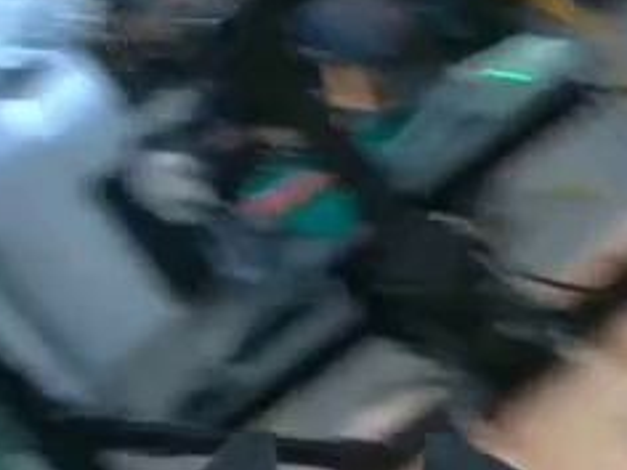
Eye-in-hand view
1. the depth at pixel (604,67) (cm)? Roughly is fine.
111 cm
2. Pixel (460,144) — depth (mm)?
1062 mm
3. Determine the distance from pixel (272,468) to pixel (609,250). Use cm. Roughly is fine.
83 cm
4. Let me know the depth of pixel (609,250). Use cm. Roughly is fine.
87 cm
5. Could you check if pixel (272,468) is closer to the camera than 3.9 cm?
no
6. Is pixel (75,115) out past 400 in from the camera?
no
